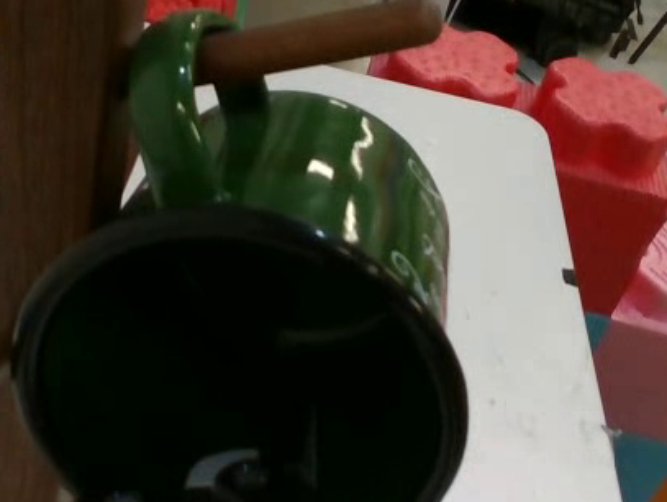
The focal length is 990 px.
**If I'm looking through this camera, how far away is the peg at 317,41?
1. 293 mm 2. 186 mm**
2

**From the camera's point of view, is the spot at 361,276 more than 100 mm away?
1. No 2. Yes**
2

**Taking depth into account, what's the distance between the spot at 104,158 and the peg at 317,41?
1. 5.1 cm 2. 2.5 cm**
1

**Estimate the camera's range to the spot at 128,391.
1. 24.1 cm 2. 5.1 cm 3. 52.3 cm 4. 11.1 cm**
1

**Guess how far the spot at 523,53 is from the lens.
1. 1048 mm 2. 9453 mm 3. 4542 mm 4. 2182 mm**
4

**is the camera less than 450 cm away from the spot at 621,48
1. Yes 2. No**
1

